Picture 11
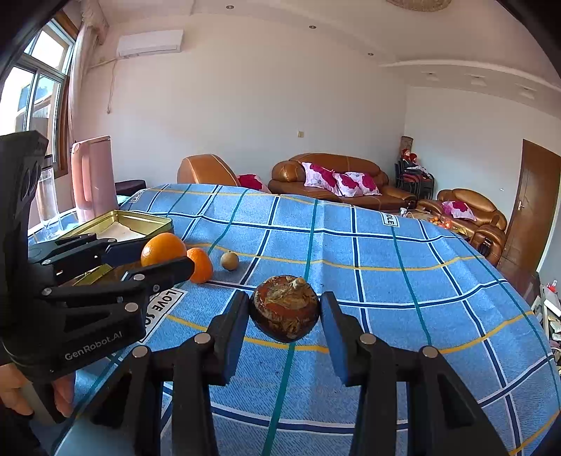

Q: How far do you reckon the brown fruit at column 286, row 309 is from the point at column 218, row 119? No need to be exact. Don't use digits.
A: two hundred sixty-seven centimetres
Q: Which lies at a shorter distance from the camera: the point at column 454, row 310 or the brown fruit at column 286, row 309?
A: the brown fruit at column 286, row 309
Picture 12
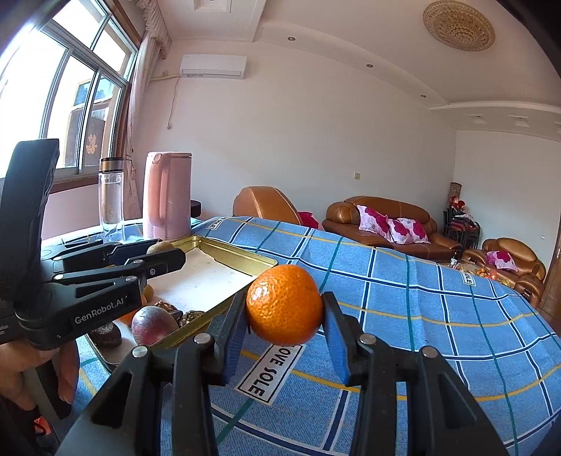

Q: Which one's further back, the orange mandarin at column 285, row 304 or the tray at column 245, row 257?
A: the tray
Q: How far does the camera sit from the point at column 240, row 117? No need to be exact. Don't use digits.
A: two hundred twenty-one centimetres
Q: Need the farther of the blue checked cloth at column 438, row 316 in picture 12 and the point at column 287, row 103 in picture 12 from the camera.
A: the point at column 287, row 103 in picture 12
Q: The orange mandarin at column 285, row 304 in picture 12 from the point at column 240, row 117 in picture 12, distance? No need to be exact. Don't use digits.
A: two hundred sixty-four centimetres
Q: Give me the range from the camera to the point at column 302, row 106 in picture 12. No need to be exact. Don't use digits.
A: two hundred thirty-four centimetres
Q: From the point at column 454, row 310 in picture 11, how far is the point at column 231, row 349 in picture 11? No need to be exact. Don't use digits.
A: twenty-eight centimetres
